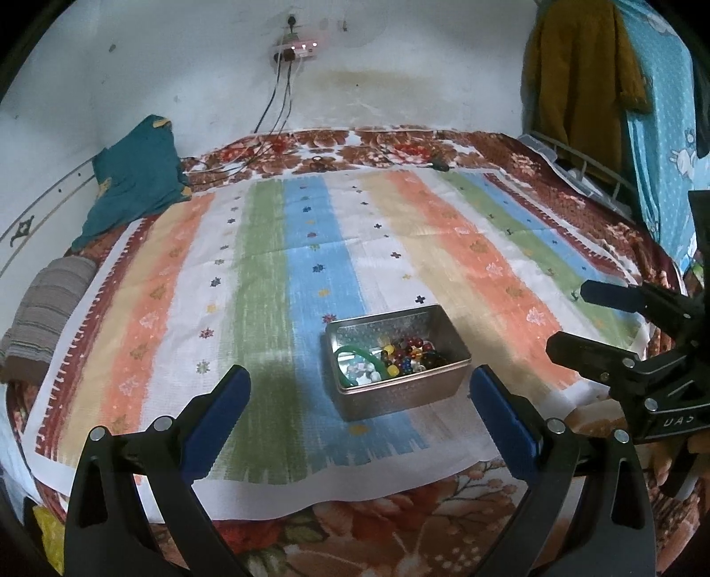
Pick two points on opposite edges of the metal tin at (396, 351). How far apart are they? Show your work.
True size: about 11.3 cm
Opposite edges: (390, 312), (406, 409)
Size in the image = sqrt((406 - 390)^2 + (409 - 312)^2) = 98 px
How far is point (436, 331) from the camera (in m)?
0.333
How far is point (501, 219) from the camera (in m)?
0.640
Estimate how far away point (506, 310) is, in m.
0.404
